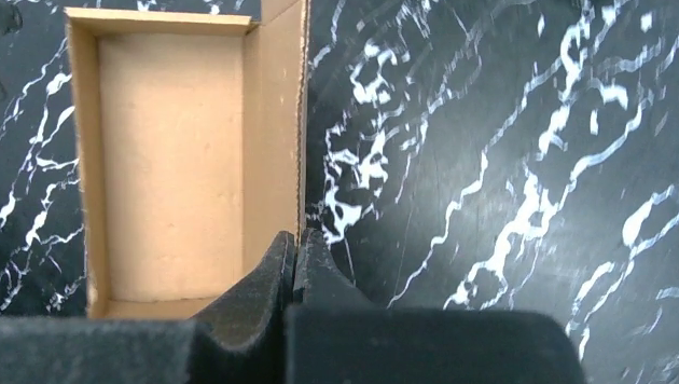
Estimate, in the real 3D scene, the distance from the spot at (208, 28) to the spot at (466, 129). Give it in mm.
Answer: ~168 millimeters.
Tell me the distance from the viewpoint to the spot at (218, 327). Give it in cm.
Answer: ~7.2 centimeters.
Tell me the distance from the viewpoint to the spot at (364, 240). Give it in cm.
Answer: ~31.0 centimeters.
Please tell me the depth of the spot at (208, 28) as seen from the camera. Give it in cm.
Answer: ~24.5 centimeters.
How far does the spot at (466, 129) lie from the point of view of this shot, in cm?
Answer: ~30.2 centimeters.
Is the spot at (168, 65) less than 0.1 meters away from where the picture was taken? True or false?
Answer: False.
